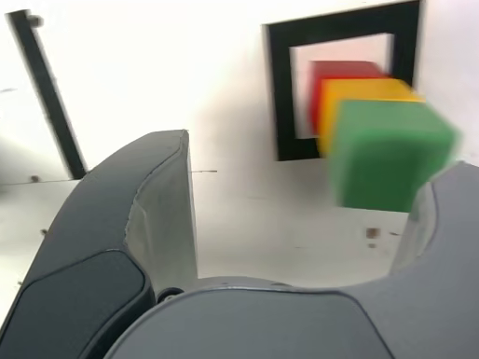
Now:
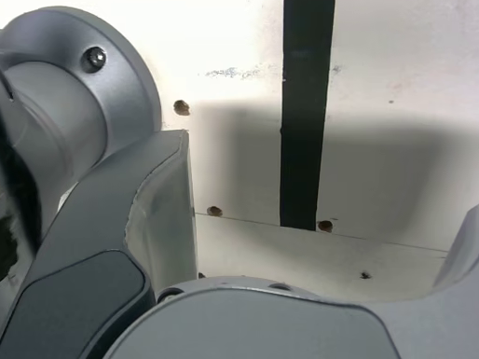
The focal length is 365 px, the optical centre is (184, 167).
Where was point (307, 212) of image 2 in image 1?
[82, 166]
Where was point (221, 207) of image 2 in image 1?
[37, 175]
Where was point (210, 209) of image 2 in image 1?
[32, 178]
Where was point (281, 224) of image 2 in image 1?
[73, 178]
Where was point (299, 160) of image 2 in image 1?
[63, 134]
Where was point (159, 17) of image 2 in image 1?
out of view
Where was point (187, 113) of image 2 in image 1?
out of view
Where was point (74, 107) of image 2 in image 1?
out of view
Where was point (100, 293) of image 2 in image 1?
on the gripper
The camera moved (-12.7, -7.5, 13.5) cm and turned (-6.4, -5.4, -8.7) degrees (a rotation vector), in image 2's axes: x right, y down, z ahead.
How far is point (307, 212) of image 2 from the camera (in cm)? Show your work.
Same point in image 1: (82, 166)
Lens distortion: small
Without the rotation = (82, 166) rotated by (6.4, 5.4, 8.7) degrees = (122, 113)
Parallax in x = 122 − 307 = -185 px
Pixels from centre = 122 − 184 = -62 px
Depth = (focal length × move right − pixels from centre × move ahead) ÷ parallax = (365 × (-12.7) − (-62) × 13.5) ÷ (-185) = (-4635.5 − (-837)) ÷ (-185) = -3798.5 ÷ (-185) = 20.5 cm
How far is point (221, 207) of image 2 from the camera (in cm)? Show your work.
Same point in image 1: (37, 175)
Lens distortion: small
Without the rotation = (37, 175) rotated by (6.4, 5.4, 8.7) degrees = (78, 115)
Parallax in x = 78 − 221 = -143 px
Pixels from centre = 78 − 184 = -106 px
Depth = (focal length × move right − pixels from centre × move ahead) ÷ parallax = (365 × (-12.7) − (-106) × 13.5) ÷ (-143) = (-4635.5 − (-1431)) ÷ (-143) = -3204.5 ÷ (-143) = 22.4 cm
